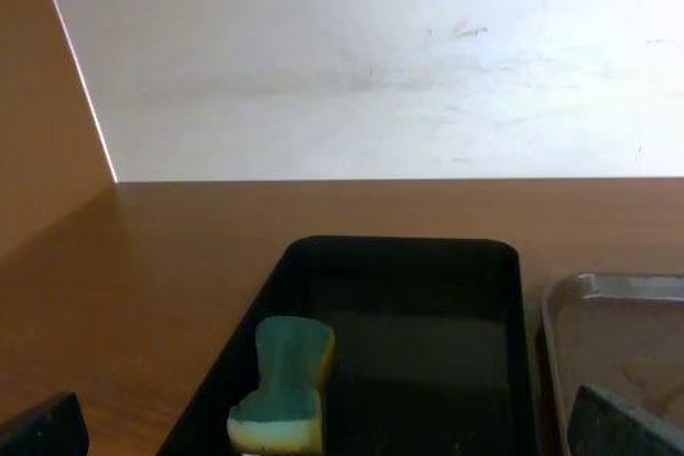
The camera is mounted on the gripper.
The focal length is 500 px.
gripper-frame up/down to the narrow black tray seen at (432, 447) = down by 16 centimeters
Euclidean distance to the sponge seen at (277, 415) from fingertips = 20 centimeters
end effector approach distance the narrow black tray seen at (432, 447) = 13 centimeters
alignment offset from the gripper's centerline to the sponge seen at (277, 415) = left by 3 centimeters and down by 14 centimeters
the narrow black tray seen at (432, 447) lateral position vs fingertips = right by 6 centimeters
